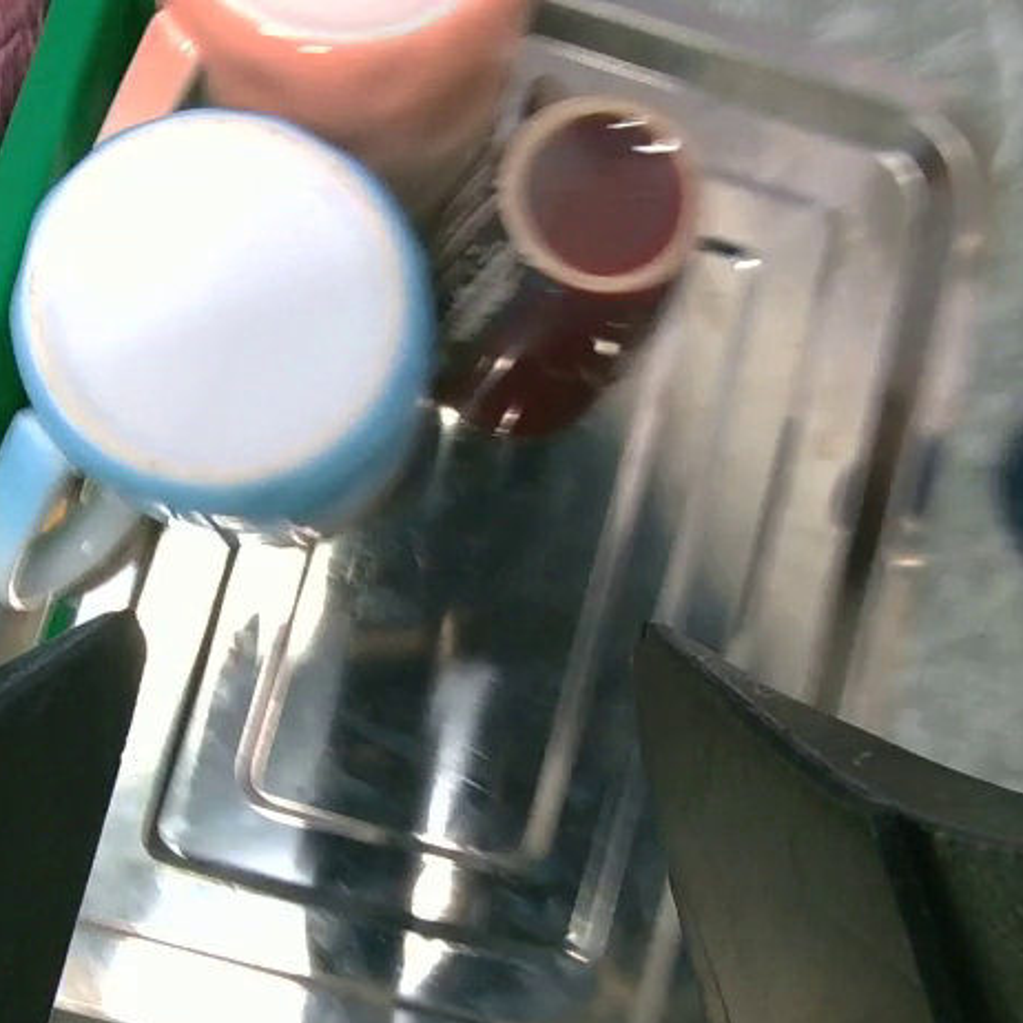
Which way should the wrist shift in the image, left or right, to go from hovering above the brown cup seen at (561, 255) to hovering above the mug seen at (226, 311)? Left
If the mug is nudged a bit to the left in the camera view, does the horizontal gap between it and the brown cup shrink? No
